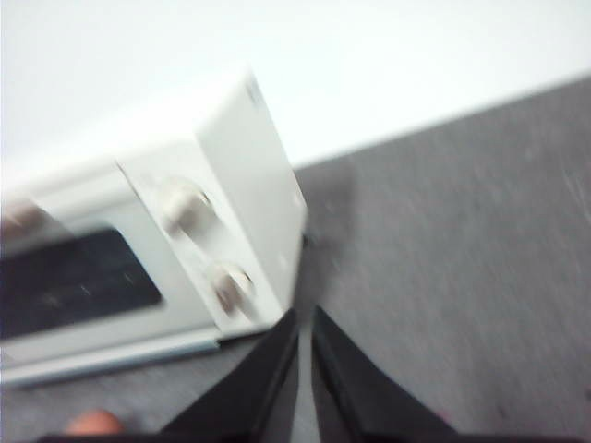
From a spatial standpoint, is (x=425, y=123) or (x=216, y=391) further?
(x=425, y=123)

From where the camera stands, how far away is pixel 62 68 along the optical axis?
67.9 centimetres

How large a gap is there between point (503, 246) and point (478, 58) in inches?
15.31

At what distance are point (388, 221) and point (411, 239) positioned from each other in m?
0.05

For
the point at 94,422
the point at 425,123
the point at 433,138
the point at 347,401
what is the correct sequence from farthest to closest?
the point at 425,123 → the point at 433,138 → the point at 94,422 → the point at 347,401

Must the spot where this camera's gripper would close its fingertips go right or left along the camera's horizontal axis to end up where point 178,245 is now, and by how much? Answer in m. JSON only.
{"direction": "left", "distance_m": 0.098}

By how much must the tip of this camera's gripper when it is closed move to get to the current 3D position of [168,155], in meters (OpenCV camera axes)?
(-0.094, -0.074, 0.164)

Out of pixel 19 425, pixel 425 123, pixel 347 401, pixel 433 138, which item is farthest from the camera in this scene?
pixel 425 123

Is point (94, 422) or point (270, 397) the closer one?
point (270, 397)

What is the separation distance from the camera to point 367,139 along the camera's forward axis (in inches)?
28.27

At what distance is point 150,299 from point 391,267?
8.91 inches

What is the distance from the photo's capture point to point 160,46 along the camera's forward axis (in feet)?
2.15

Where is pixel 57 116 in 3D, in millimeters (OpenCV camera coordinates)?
(-422, -178, 720)

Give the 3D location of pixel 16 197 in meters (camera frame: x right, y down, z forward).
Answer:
(-0.217, -0.017, 0.317)

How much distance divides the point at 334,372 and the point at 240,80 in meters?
0.37

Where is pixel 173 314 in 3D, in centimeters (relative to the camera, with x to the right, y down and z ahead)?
(-11.4, 8.3, 36.7)

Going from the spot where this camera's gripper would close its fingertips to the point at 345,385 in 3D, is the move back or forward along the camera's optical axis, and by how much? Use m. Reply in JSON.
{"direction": "back", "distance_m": 0.045}

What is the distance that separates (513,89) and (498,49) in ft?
0.24

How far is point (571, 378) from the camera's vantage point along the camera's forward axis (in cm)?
25.9

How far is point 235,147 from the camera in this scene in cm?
33.9

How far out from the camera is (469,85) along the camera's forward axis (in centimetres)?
66.6

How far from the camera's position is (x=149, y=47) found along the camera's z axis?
2.155 ft

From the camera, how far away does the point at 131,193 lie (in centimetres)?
30.6

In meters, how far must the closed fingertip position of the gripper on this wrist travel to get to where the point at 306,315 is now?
0.28

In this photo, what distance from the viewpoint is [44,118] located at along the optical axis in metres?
0.72

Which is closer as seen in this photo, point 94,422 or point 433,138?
point 94,422

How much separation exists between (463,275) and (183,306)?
0.808 ft
